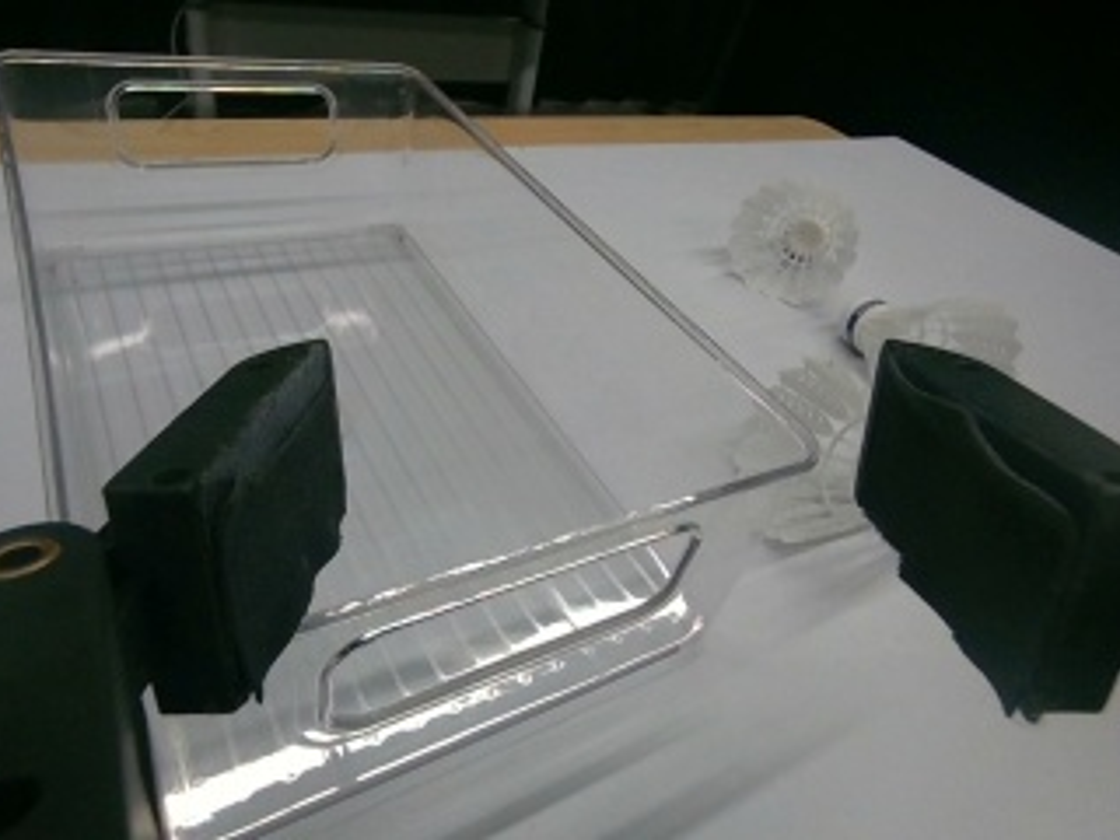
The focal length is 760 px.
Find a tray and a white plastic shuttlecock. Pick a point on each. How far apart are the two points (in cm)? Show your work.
Tray: pixel (264, 201), depth ≈ 37.5 cm
White plastic shuttlecock: pixel (792, 236), depth ≈ 40.0 cm
Offset in the image plane ≈ 27.0 cm
Depth offset = 40.0 − 37.5 = 2.5 cm
Straight-line distance = √(offset in the image plane² + depth offset²) = √(27.0² + 2.5²) = 27.1 cm
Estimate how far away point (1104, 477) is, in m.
0.07
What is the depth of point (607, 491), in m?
0.27
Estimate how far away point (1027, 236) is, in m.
0.57
